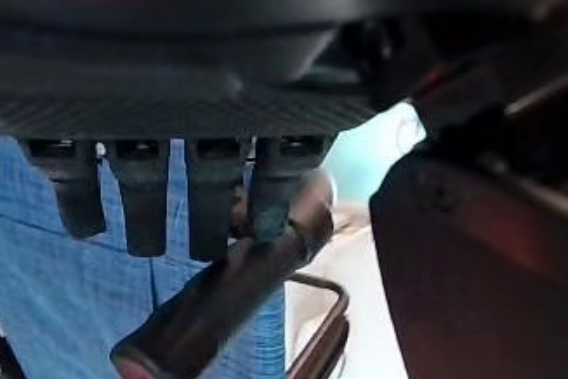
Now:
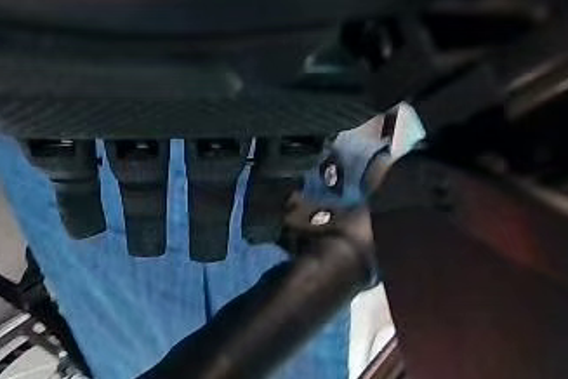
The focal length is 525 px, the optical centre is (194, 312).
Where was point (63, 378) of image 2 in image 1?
out of view
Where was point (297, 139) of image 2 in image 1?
on the gripper
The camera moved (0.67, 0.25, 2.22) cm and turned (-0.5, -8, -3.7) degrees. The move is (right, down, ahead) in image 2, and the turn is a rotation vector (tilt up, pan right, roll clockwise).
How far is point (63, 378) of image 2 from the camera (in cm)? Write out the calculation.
Match in image 1: out of view, so can't triangulate
Estimated depth ≈ 92.5 cm
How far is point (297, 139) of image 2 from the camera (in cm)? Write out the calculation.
Match in image 1: it moves with the camera, so can't triangulate
Estimated depth ≈ 10.5 cm
